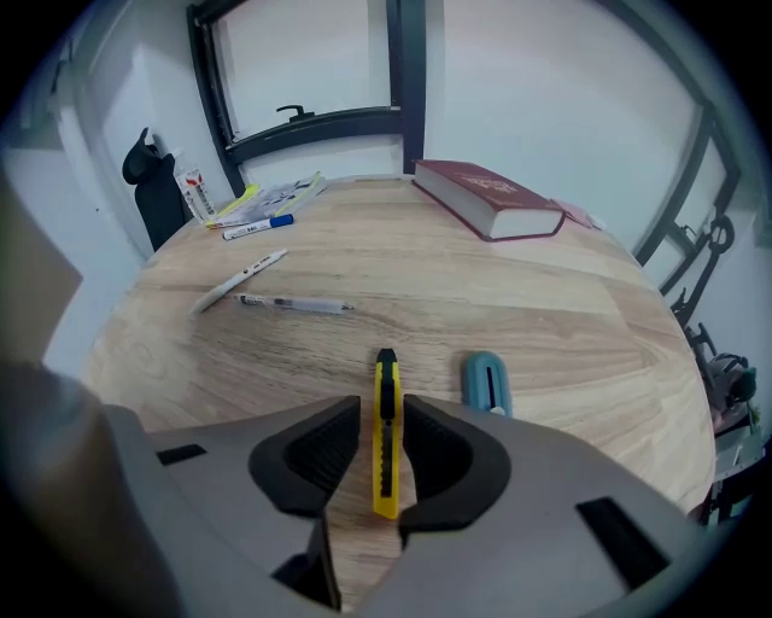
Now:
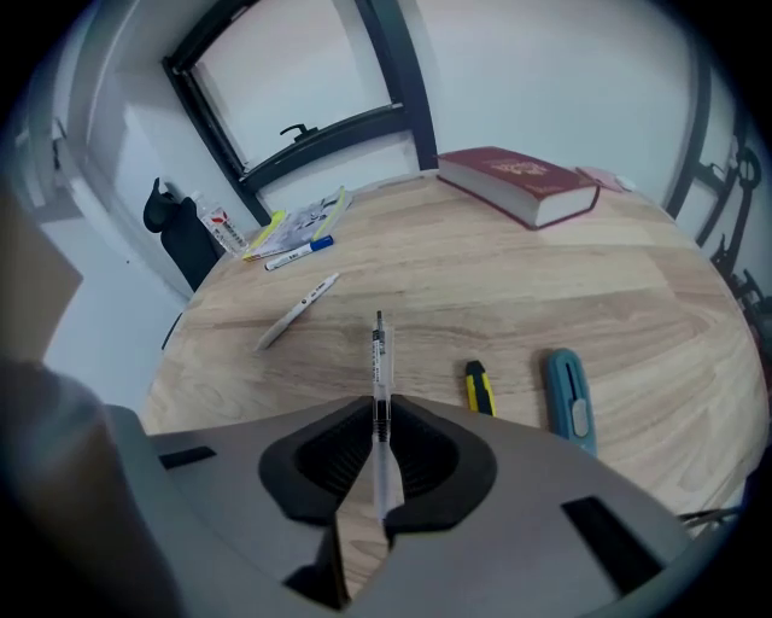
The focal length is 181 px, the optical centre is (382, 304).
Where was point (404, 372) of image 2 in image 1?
[318, 351]
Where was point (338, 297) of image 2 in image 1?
[279, 272]
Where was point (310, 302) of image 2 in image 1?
[252, 273]
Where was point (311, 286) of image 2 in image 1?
[257, 258]
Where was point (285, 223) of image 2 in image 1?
[255, 198]
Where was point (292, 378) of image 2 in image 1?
[215, 344]
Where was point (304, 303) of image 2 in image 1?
[245, 273]
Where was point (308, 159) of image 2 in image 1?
[297, 142]
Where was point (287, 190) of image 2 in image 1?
[270, 168]
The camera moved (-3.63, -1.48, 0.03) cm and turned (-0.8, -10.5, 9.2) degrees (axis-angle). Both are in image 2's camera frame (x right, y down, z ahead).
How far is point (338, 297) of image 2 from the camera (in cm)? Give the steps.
In image 1: (279, 272)
Lens distortion: too large to triangulate
Estimated depth ≈ 21.8 cm
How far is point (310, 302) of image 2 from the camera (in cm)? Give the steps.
In image 1: (252, 273)
Lens distortion: too large to triangulate
Estimated depth ≈ 22.3 cm
